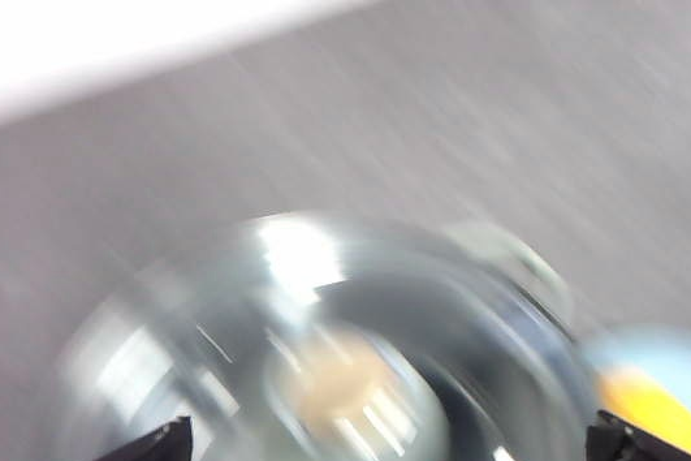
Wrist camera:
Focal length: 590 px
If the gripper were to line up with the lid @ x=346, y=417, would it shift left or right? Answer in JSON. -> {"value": "left"}
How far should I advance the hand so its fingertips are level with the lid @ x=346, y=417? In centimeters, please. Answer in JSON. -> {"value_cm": 9}
